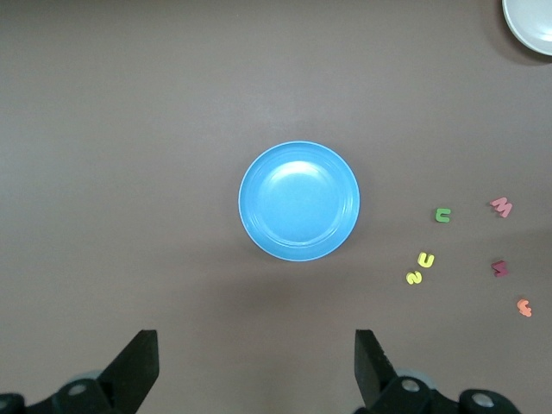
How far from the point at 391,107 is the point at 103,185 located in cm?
50.3

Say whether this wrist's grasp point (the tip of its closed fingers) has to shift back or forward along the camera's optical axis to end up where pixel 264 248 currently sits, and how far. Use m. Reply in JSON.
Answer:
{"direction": "forward", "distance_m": 0.391}

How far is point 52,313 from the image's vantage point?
0.597 metres

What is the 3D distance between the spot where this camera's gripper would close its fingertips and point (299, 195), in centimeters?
41.0

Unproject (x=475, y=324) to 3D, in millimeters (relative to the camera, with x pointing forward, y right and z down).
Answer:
(596, 354, 205)

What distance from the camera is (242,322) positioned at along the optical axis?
597mm

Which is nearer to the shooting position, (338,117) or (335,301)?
(338,117)

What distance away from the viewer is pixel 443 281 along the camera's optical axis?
23.10 inches

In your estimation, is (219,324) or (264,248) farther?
(219,324)

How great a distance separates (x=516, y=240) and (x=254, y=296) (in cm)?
46.7

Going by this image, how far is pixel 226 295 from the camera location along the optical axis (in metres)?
0.591

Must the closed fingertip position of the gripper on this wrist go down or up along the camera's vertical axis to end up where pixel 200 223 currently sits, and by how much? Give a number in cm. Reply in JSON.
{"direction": "up", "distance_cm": 4.0}

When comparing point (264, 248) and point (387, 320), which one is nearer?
point (264, 248)

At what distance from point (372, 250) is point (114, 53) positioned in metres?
0.543

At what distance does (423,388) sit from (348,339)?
0.532 m

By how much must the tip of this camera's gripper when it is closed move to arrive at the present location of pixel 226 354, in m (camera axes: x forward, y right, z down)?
(0.440, -0.085, 0.198)

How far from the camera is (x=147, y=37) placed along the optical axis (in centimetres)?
54.0

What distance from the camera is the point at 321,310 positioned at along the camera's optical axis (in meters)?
0.593

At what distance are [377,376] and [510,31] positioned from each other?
0.646 meters

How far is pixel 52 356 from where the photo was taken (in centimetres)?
60.7

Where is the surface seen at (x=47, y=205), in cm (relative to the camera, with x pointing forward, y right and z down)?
(57.4, -40.2, -0.9)

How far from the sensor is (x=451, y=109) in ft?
1.809

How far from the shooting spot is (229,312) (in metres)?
0.595

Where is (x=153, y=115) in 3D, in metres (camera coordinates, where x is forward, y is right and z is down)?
(0.555, -0.209, -0.160)

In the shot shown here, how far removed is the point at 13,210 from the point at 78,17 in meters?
0.342
